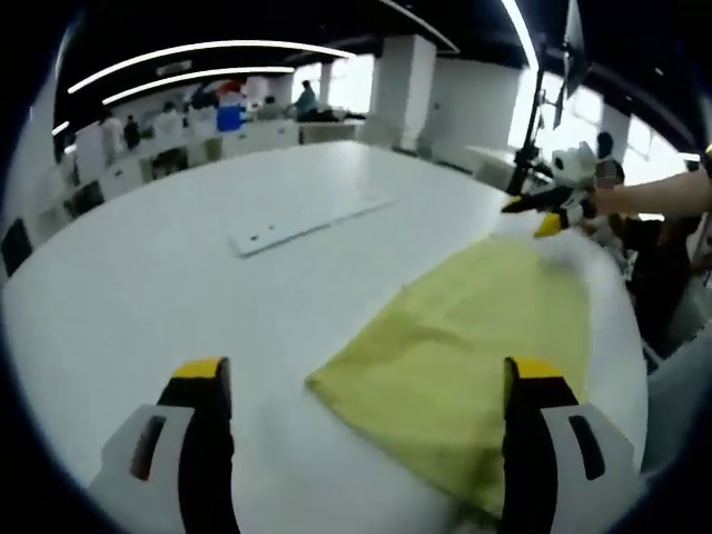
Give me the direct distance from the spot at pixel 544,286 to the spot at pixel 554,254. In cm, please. 15.4 cm.
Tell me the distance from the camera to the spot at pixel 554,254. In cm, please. 35.5 cm.
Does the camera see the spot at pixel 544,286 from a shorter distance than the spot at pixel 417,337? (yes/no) No.
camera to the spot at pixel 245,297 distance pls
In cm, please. 20.6 cm.
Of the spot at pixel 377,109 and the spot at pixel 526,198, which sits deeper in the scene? The spot at pixel 377,109.
